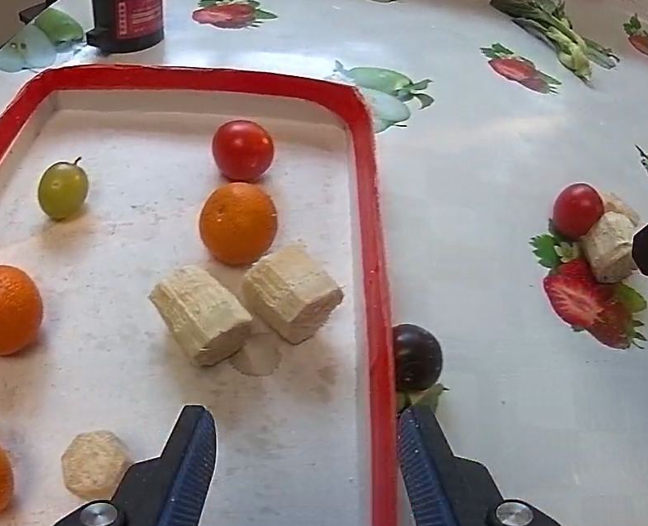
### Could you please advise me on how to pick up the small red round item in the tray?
Grip it gently to avoid squashing it.

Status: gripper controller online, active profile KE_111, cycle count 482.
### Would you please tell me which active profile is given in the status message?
KE_111

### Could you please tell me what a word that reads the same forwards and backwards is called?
A palindrome

### Let me know the depth of the red-rimmed tray seen at (371, 243). [inches] Number only.
8.7

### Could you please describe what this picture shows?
A gripper is held over a table with a fruit-patterned covering, where a red-rimmed white tray holds small round fruits and pale cut chunks, with a few more items lying outside it.

